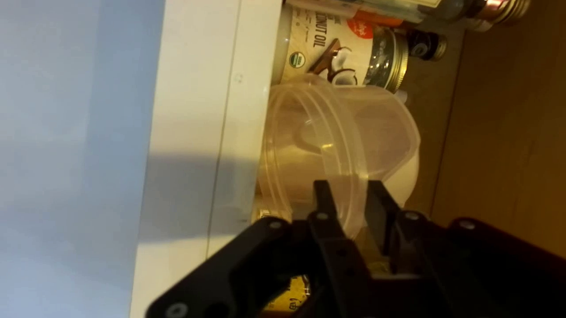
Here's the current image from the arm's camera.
[INFO] viewer distance to the spot at pixel (459, 86): 445 mm.
[INFO] viewer distance to the spot at pixel (495, 90): 390 mm.
[INFO] viewer distance to the spot at pixel (554, 114): 323 mm.
[INFO] viewer distance to the spot at pixel (254, 306): 103 mm.
[INFO] viewer distance to the spot at pixel (250, 48): 145 mm.
